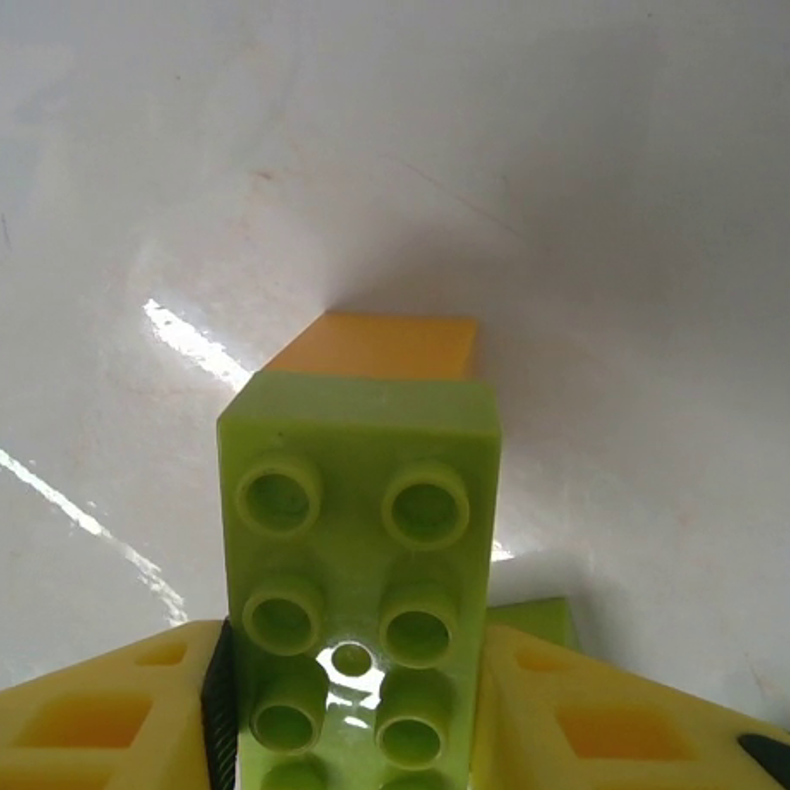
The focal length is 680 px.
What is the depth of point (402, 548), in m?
0.076
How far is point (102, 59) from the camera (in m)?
0.131
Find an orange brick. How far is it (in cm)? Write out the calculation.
Position in the image: (387, 344)
Endpoints: (290, 342), (474, 350)
Size in the image = √((474 - 290)² + (350 - 342)²) = 184 px
Actual size ≈ 3.2 cm
Distance from the camera = focal length × actual size / size in the image = 680 × 3.2 / 184 = 11.8 cm
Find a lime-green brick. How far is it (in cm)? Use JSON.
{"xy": [359, 565], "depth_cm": 7.7}
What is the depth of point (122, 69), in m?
0.131
